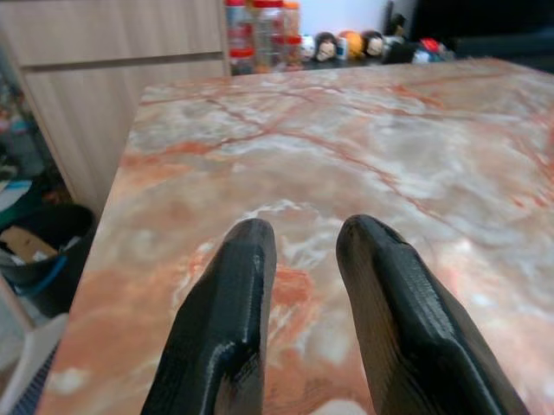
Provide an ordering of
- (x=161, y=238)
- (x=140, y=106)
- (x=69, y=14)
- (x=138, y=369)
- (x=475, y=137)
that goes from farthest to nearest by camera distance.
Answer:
(x=69, y=14), (x=140, y=106), (x=475, y=137), (x=161, y=238), (x=138, y=369)

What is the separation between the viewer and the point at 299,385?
0.197 metres

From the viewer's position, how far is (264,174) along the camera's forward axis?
1.294 feet

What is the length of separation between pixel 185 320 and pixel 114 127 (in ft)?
3.478

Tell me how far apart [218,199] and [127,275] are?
11.7cm

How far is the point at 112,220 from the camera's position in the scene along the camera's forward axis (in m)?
0.323

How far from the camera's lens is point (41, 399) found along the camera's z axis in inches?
7.52

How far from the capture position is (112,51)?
34.87 inches

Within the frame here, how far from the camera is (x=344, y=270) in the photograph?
0.340 ft

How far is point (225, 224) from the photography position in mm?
317

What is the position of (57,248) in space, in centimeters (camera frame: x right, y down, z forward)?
(-67.5, 13.3, 105.6)

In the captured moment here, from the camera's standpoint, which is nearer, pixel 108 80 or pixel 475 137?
pixel 475 137

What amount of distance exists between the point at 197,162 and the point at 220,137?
0.075 m

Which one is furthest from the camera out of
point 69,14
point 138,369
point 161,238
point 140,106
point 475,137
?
point 69,14

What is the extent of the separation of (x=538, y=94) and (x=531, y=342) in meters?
0.589

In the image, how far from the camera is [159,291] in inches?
9.95

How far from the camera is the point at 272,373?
20.3 centimetres

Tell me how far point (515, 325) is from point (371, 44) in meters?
1.384

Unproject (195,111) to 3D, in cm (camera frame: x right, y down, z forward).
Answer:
(-13.5, -14.9, 56.1)

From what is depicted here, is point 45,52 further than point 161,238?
Yes

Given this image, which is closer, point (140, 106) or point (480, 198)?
point (480, 198)

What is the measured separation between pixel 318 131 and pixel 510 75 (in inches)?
22.63

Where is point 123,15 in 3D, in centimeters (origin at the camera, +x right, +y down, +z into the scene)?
(-38.2, -46.4, 84.9)
